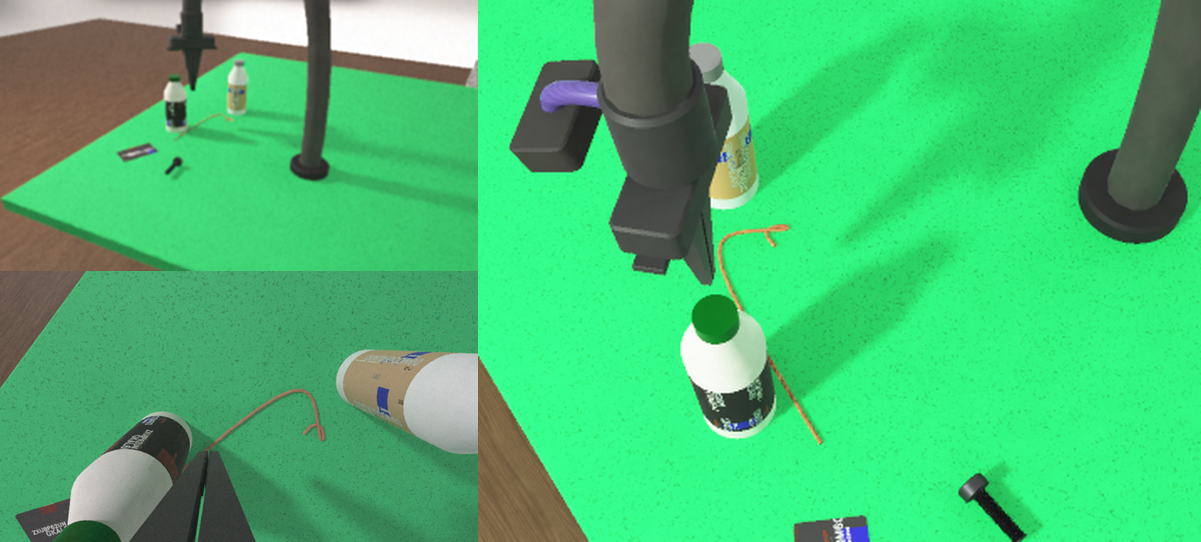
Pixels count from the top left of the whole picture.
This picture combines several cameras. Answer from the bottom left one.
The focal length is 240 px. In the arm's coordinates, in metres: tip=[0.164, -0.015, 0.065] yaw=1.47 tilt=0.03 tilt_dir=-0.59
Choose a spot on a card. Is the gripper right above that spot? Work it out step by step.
Card: pixel (45, 521)
Spot straight below the gripper: (216, 414)
Gap right in the image ≈ -0.188 m
Gap up in the image ≈ -0.123 m
Image right, in the arm's axes = (cos(yaw), sin(yaw)) = (cos(1.47), sin(1.47)) = (0.101, 0.995)
Image up, in the arm's axes = (-sin(yaw), cos(yaw)) = (-0.995, 0.101)
Move = gap right × image right + gap up × image up = -0.188 × (0.101, 0.995) + (-0.123) × (-0.995, 0.101) = (0.103, -0.199) m
Target = tip + move = (0.164, -0.015) + (0.103, -0.199) = (0.267, -0.214) m
Distance to move = √(0.103² + (-0.199)²) = 0.224 m
Lined up (within 0.02 m)? 0.224 ≥ 0.02, so no
